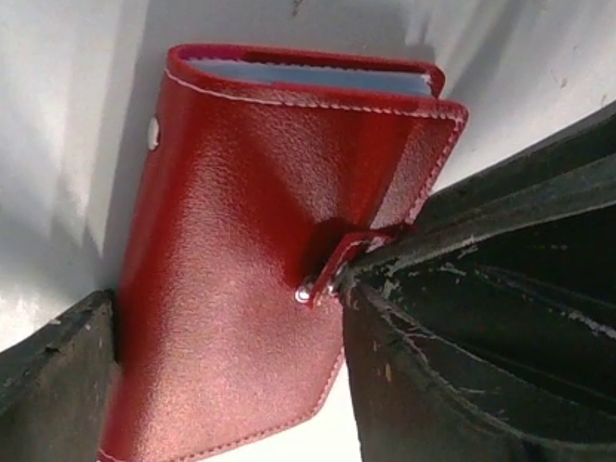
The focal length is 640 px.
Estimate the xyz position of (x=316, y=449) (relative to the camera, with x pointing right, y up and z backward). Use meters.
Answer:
(0.003, -0.086, -0.256)

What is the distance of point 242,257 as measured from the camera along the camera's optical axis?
139 millimetres

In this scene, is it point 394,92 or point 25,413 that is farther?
point 394,92

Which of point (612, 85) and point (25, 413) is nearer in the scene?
point (25, 413)

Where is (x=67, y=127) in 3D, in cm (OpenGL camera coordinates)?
(-4.5, 2.0, -11.5)

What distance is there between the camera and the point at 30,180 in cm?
11.8

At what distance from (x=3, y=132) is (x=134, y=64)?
2.7 cm

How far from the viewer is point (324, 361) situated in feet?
0.594

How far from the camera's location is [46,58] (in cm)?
10.6

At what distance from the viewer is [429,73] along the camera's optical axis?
15.3 cm

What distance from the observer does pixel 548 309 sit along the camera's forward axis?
139 millimetres

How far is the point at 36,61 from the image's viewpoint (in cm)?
10.5

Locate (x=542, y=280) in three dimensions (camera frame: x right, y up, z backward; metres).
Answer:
(0.049, -0.010, -0.142)

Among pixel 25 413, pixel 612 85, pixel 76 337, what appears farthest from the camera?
pixel 612 85

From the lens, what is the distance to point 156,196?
0.124 metres

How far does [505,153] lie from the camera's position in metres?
0.201

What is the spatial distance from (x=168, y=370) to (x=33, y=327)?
1.29 inches

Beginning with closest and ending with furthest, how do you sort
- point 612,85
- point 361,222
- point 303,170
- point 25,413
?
point 25,413
point 303,170
point 361,222
point 612,85

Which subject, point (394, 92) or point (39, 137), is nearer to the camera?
point (39, 137)

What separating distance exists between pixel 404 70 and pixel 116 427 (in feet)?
0.362

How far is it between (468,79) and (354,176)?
0.165 ft

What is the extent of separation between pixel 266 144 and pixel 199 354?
0.187 feet
